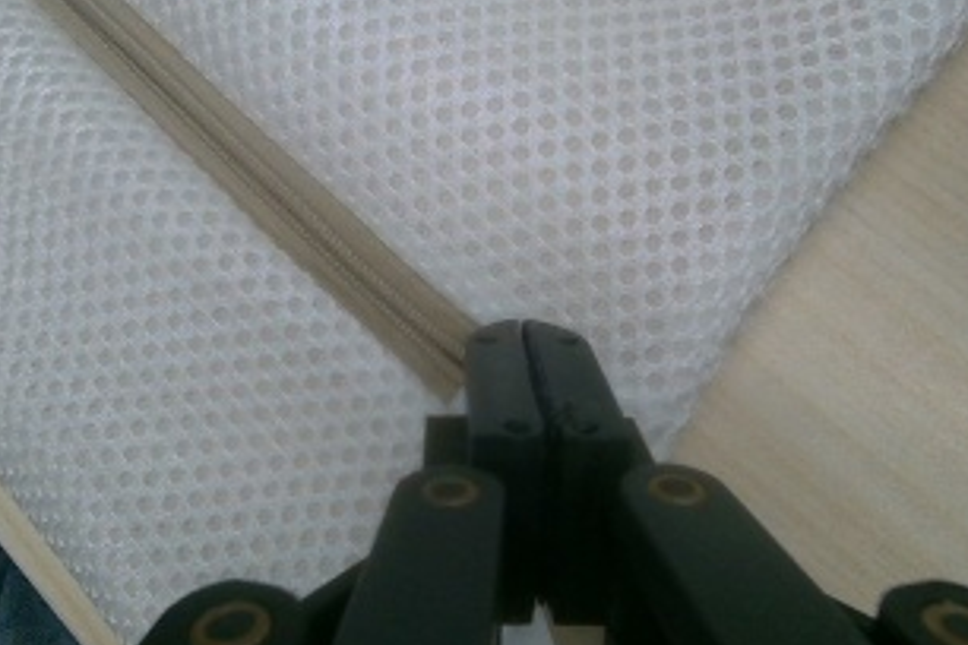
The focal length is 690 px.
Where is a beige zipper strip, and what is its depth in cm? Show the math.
Pixel: (340, 251)
Opposite edges: (220, 182), (265, 133)
Size in the image = sqrt((265 - 220)^2 + (182 - 133)^2) = 67 px
Physical size: about 1.0 cm
Depth = focal length * physical size / size in the image = 690 * 1.0 / 67 = 10.3 cm
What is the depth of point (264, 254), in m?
0.101
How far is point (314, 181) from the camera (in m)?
0.103
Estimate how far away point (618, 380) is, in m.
0.092
